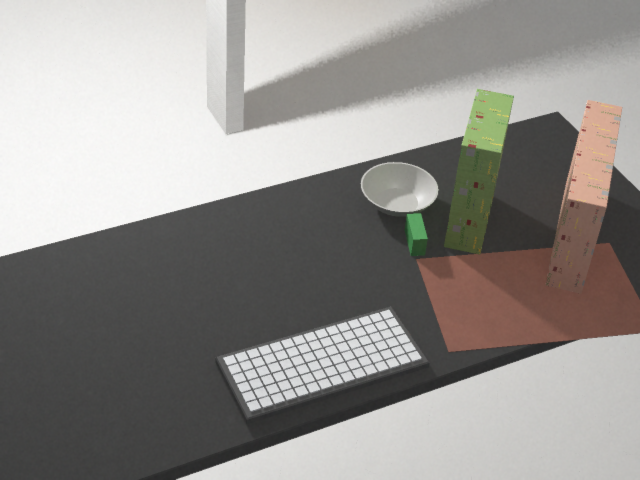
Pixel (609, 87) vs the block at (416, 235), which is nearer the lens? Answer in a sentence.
Between pixel (609, 87) and the block at (416, 235), the one that comes first in depth is the block at (416, 235).

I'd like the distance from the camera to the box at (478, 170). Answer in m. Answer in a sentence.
In this image, the depth of the box at (478, 170) is roughly 1.90 meters.

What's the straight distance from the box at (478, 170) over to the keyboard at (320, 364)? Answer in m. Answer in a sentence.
The straight-line distance between the box at (478, 170) and the keyboard at (320, 364) is 0.41 meters.

